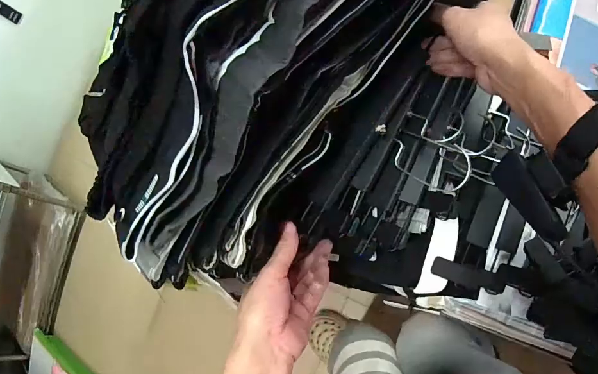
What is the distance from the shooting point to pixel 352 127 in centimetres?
39.9

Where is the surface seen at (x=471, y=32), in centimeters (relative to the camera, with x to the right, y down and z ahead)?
(13.7, -13.3, 28.8)

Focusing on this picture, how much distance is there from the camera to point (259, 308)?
0.331 metres

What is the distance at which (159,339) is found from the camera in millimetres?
1130

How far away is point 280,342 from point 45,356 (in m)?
1.383

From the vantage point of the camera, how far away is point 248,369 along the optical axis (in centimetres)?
30.5

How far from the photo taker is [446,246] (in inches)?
16.71

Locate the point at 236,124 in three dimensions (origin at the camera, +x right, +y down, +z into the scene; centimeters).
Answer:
(-4.5, -4.5, 28.2)

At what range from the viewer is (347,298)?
1068 millimetres

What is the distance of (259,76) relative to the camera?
0.264 m

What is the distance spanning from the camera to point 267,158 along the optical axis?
31.2cm

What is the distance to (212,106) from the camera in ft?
0.948

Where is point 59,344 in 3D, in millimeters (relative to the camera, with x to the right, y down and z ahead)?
(-959, 566, 1238)
